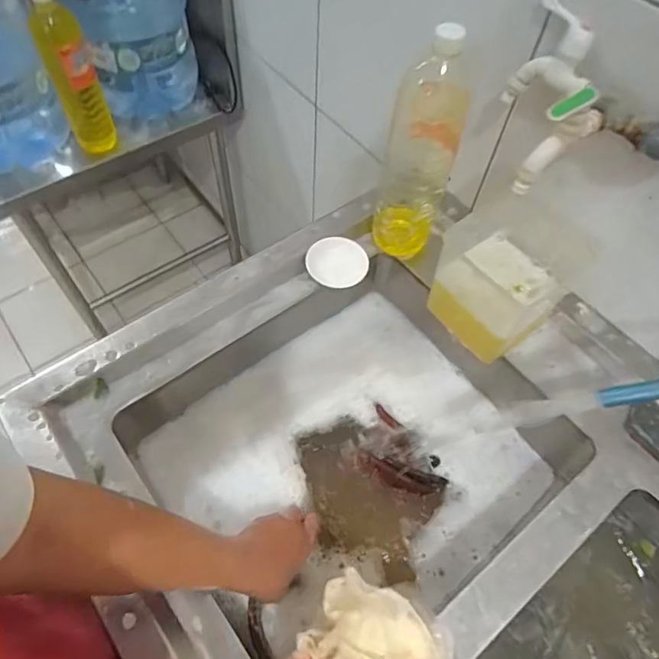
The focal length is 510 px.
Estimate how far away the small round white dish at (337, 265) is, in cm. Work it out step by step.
Endpoints: (305, 262), (369, 262)
Physical span ~ 9.4 cm
Apparent span = 369 - 305 = 64 px
Distance from the camera = focal length * physical span / apparent span = 510 * 9.4 / 64 = 74.9 cm
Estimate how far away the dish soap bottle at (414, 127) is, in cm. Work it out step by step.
Endpoints: (452, 22), (393, 257)
Physical span ~ 31.2 cm
Apparent span = sqrt((452 - 393)**2 + (257 - 22)**2) = 242 px
Distance from the camera = focal length * physical span / apparent span = 510 * 31.2 / 242 = 65.8 cm
